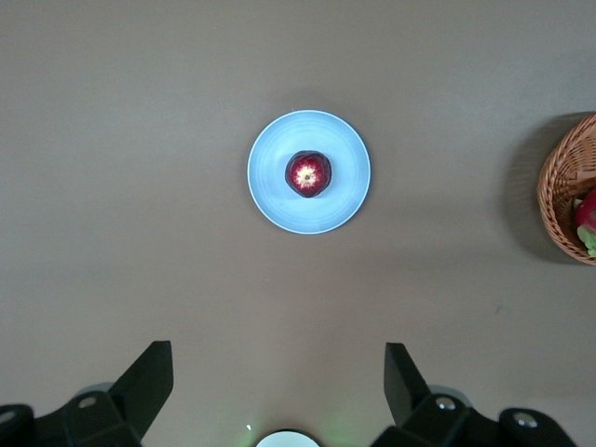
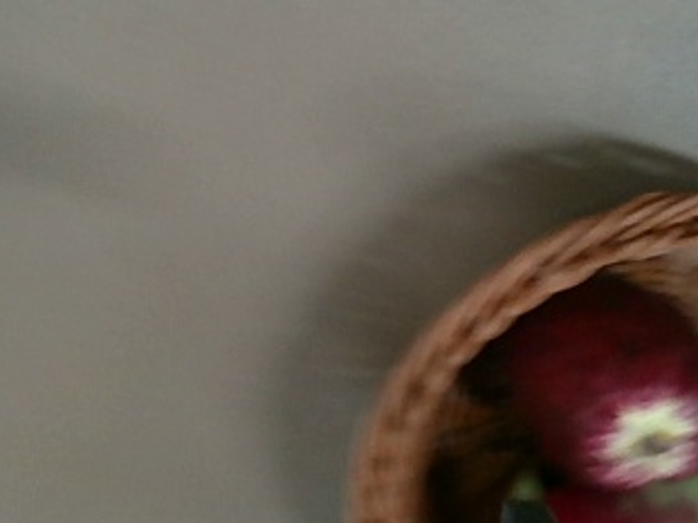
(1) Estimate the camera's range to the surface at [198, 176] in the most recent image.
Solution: 13.3 inches
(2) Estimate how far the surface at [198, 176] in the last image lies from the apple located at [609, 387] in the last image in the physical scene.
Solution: 6.7 inches
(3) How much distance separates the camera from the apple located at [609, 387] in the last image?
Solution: 11.5 inches
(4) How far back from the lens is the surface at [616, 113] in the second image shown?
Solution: 13.5 inches
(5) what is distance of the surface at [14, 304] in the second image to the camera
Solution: 13.9 inches
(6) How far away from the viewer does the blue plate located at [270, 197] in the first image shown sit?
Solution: 24.1 inches
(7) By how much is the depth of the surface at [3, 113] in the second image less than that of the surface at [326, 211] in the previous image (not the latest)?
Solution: 11.1 inches
